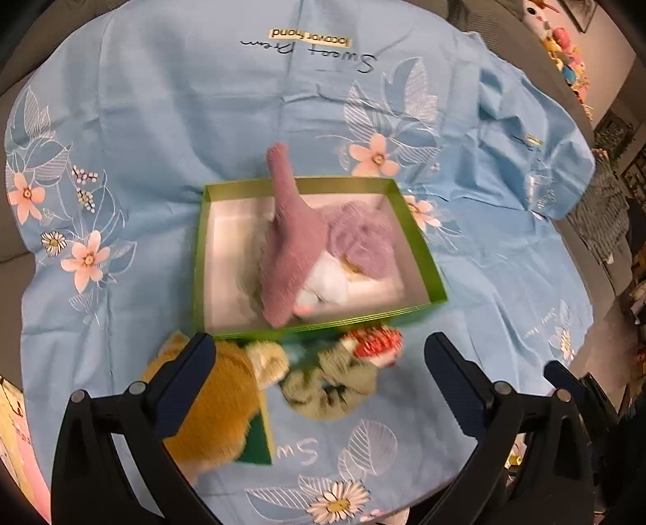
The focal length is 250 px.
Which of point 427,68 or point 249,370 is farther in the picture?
point 427,68

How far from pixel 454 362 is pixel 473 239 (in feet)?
1.51

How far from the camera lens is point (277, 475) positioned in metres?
0.20

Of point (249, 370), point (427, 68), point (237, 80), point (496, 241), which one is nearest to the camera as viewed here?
point (249, 370)

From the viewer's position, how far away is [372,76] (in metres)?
0.26

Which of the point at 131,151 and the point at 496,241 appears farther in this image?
the point at 496,241

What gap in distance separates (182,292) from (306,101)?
0.952 feet

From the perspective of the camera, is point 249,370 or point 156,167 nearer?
point 249,370

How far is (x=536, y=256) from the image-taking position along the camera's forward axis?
1.529 feet

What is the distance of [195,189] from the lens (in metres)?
0.32

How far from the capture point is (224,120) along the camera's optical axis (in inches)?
10.30

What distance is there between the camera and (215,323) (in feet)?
0.89

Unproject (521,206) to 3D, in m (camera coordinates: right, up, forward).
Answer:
(0.585, 0.165, 0.558)

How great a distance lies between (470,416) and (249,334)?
187 millimetres

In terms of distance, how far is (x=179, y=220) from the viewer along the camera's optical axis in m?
0.33

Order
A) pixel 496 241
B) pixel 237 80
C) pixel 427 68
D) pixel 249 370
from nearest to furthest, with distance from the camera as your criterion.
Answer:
pixel 249 370, pixel 237 80, pixel 427 68, pixel 496 241

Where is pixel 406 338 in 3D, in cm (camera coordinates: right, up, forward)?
(10.8, -9.8, 30.2)

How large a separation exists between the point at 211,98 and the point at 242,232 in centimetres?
19.2

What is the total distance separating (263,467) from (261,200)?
0.34m

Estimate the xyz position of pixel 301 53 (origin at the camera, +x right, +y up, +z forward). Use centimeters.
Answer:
(-2.6, 25.5, 22.8)

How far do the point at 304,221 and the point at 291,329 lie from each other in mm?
98

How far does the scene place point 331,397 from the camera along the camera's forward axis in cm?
23.4

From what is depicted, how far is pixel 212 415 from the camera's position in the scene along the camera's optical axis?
129 millimetres
